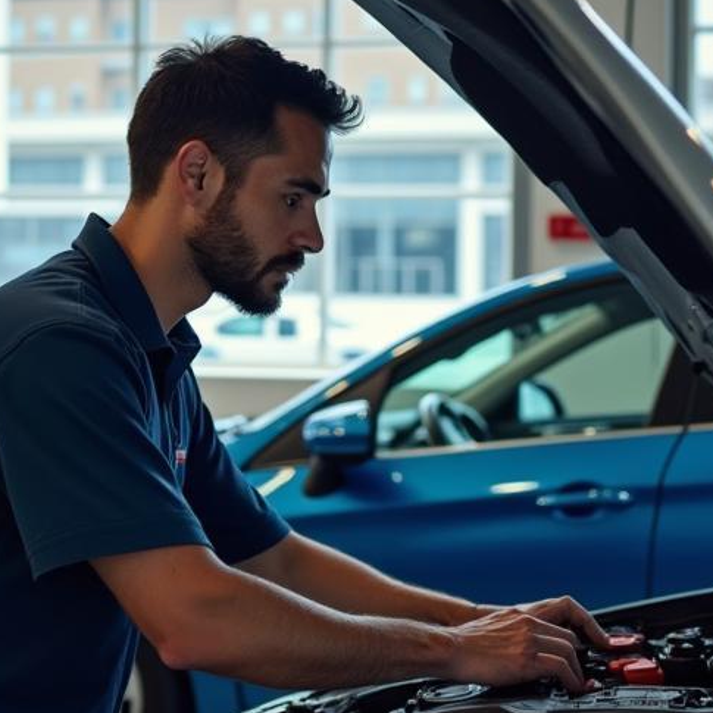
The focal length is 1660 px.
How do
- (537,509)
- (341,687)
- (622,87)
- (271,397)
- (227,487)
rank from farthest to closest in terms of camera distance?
(271,397) → (537,509) → (227,487) → (341,687) → (622,87)

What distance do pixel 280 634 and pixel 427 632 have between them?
0.19 m

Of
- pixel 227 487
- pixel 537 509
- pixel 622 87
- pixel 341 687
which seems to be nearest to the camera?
pixel 622 87

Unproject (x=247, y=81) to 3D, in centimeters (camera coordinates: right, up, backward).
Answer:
(-12, 31, -190)

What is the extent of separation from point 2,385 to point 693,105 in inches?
254

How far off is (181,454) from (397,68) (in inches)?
285

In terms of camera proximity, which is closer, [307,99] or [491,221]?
[307,99]

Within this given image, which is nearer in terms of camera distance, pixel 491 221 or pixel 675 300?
pixel 675 300

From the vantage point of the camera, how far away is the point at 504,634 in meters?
1.81

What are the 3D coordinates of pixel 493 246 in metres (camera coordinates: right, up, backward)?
(0.69, 0.56, -8.46)

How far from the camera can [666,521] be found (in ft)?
12.1

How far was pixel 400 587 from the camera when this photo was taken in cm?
224

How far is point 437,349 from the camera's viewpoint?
161 inches

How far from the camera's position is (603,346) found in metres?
4.13

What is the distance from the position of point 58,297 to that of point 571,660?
68 centimetres

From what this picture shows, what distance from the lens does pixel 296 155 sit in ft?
6.32

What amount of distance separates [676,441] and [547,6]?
259cm

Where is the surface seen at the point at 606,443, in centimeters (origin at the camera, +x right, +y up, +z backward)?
(58, -20, -382)

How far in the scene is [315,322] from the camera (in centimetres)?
876

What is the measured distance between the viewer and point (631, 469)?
12.3ft

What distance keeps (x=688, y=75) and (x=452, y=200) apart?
4.33ft

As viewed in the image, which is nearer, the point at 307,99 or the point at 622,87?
the point at 622,87

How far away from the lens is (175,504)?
164cm
